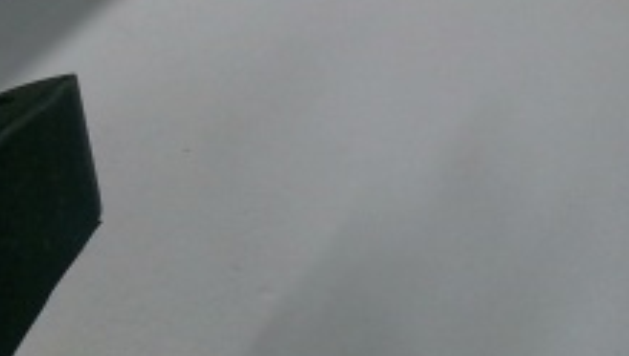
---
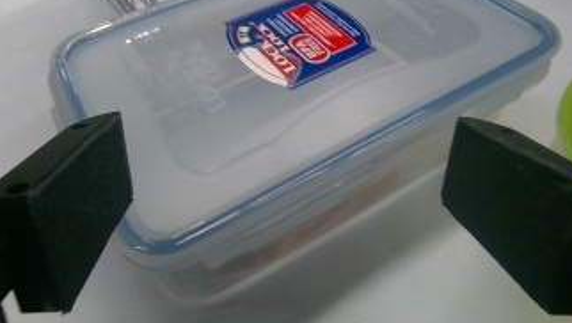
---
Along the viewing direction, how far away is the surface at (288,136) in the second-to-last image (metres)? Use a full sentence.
The estimated depth of the surface at (288,136) in the second-to-last image from the camera is 0.176 metres.
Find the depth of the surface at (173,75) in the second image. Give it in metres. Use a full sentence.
The camera's distance to the surface at (173,75) in the second image comes out to 0.151 metres.
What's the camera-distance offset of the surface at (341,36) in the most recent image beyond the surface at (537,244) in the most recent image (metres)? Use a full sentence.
Seen from the camera, the surface at (341,36) in the most recent image lies further off than the surface at (537,244) in the most recent image by about 0.086 metres.
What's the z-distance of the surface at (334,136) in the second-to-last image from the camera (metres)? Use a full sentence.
Seen from the camera, the surface at (334,136) in the second-to-last image lies at a depth of 0.175 metres.
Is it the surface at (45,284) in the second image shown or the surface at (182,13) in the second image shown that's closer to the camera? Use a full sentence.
Between the surface at (45,284) in the second image shown and the surface at (182,13) in the second image shown, the one that comes first in depth is the surface at (45,284) in the second image shown.
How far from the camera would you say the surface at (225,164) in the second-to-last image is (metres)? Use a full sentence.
The surface at (225,164) in the second-to-last image lies at roughly 0.173 metres from the camera.
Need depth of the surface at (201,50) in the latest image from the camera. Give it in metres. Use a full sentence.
Measured from the camera, the surface at (201,50) in the latest image is 0.159 metres away.
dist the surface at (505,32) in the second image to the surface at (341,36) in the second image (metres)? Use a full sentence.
As the crow flies, the surface at (505,32) in the second image to the surface at (341,36) in the second image is 0.070 metres.
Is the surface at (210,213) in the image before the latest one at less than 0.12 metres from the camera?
no
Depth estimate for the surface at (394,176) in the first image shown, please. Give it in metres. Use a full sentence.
The surface at (394,176) in the first image shown lies at roughly 0.167 metres from the camera.
